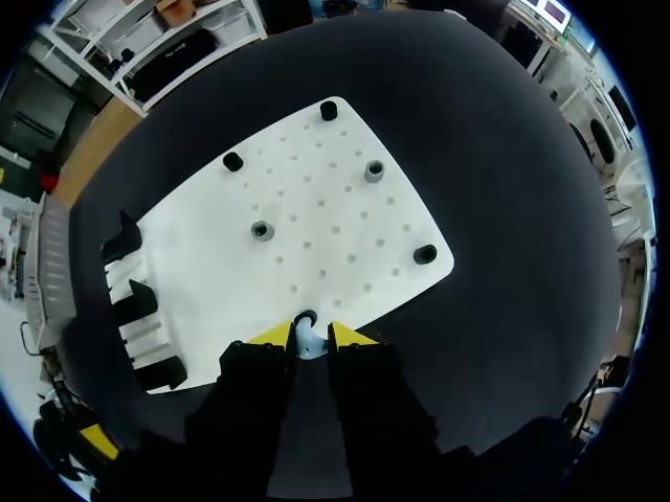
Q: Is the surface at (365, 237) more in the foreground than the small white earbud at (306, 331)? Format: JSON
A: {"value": false}
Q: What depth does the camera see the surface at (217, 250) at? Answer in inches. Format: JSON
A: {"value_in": 5.7}
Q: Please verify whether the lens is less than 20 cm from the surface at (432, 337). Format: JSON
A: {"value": true}
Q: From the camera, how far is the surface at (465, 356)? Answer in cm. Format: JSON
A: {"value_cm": 11.7}
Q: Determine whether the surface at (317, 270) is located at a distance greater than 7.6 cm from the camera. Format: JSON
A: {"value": true}
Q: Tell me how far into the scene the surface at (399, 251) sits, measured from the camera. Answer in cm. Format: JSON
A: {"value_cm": 13.0}
